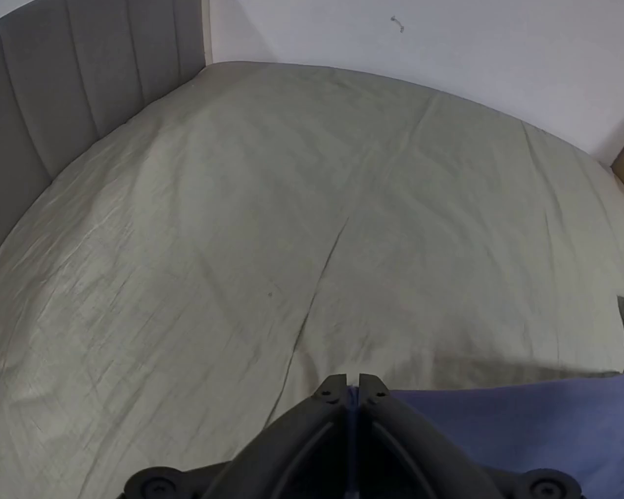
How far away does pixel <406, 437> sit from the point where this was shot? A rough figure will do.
62 mm
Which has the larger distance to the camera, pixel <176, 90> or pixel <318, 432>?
pixel <176, 90>
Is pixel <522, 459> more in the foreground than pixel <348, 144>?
yes
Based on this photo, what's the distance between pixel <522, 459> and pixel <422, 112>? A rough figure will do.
621 mm
